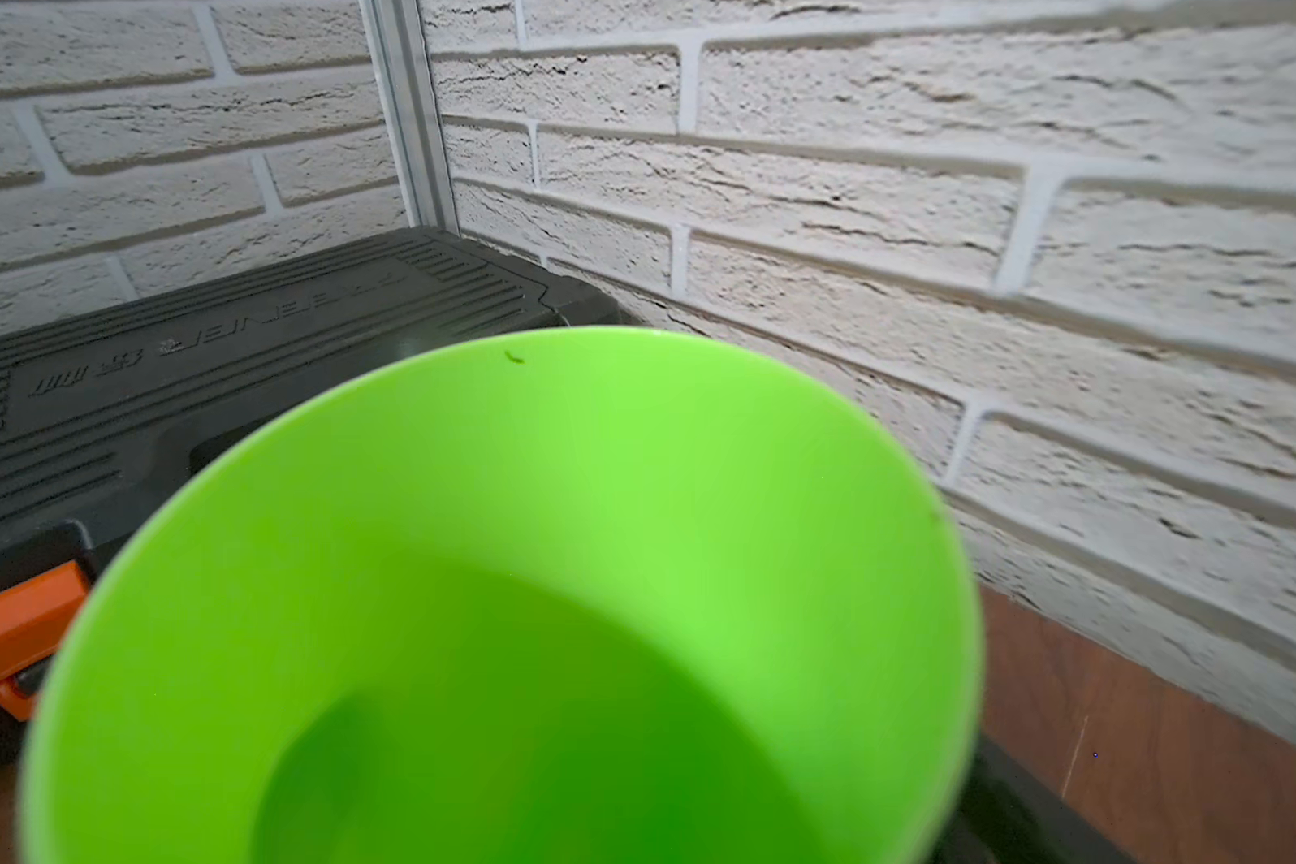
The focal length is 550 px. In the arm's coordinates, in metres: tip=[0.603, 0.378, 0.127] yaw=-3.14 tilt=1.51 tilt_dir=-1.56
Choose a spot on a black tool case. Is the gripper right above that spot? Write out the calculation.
Black tool case: pixel (34, 435)
Going straight down, the gripper lands at: (635, 842)
Gap right in the image ≈ -0.280 m
Gap up in the image ≈ 0.153 m
Image right, in the arm's axes = (cos(yaw), sin(yaw)) = (cos(-3.14), sin(-3.14)) = (-1.000, -0.002)
Image up, in the arm's axes = (-sin(yaw), cos(yaw)) = (0.002, -1.000)
Move = gap right · image right + gap up · image up = -0.280 · (-1.000, -0.002) + 0.153 · (0.002, -1.000) = (0.280, -0.152) m
New position = tip + move = (0.603, 0.378) + (0.280, -0.152) = (0.883, 0.226) m
Distance to move = √(0.280² + (-0.152)²) = 0.319 m
Lined up (within 0.02 m)? 0.319 ≥ 0.02, so no
